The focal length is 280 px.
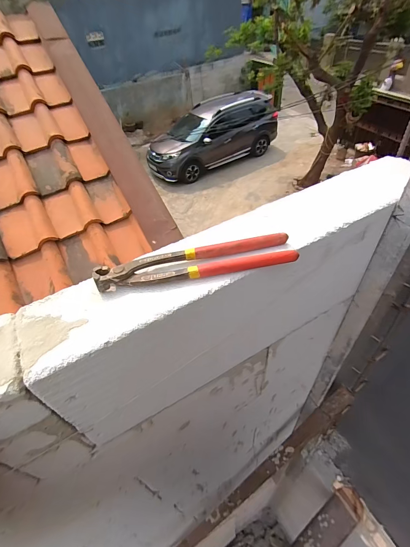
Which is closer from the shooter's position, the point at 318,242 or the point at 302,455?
the point at 318,242

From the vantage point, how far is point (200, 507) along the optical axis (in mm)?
1131

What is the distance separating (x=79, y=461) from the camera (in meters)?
0.38

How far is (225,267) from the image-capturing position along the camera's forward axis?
30.8cm

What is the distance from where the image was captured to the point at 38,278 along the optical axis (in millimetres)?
1063

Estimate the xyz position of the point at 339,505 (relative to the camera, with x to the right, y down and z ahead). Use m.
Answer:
(0.577, 0.998, 1.221)

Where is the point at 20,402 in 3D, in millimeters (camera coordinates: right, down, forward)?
(-166, 116, 256)

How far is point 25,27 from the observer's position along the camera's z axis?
1.38 meters

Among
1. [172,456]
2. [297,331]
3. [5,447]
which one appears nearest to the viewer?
[5,447]

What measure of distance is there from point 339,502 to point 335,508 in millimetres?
32

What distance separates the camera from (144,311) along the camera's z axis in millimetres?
287

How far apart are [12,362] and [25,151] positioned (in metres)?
1.24

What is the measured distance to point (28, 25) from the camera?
1388mm

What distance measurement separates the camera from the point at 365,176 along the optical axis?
1.444ft

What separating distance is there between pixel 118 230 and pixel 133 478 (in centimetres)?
88.4

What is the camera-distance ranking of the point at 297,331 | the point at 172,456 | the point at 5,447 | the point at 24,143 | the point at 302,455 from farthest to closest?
the point at 302,455, the point at 24,143, the point at 172,456, the point at 297,331, the point at 5,447

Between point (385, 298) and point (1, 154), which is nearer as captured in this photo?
point (385, 298)

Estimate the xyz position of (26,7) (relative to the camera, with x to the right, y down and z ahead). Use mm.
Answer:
(-903, -1344, 1436)

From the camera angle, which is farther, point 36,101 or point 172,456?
point 36,101

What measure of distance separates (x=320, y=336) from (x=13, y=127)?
4.718 feet

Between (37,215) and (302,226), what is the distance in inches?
43.20

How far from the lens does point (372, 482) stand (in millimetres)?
1200

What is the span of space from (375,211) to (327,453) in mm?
1443
